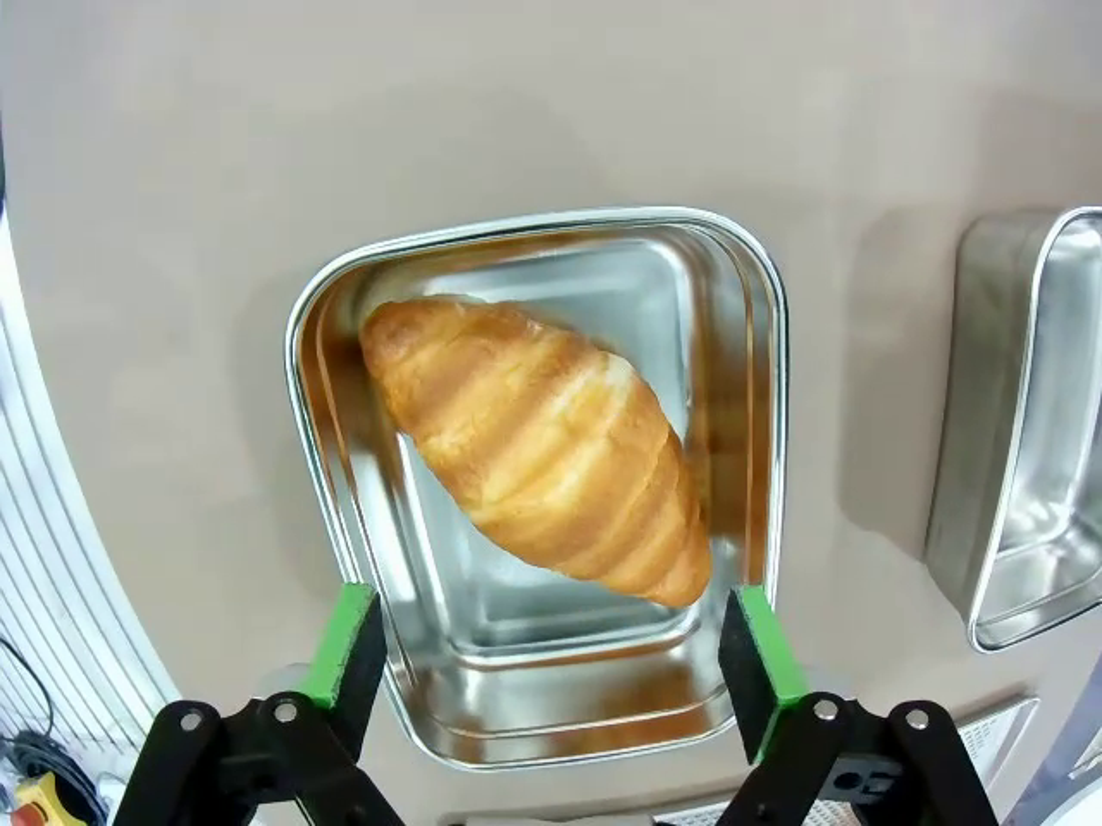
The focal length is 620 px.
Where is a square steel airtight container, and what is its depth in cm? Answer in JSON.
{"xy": [522, 666], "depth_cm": 24.2}
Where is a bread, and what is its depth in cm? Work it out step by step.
Location: (557, 448)
Edge pixels: (463, 510), (637, 375)
Span in pixels = √((637 - 463)² + (510 - 375)²) = 220 px
Actual span ≈ 6.5 cm
Distance from the camera = focal length · actual span / span in pixels = 620 · 6.5 / 220 = 18.3 cm
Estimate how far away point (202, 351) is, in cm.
20.0
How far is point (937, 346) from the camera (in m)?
0.213
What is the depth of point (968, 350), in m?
0.198
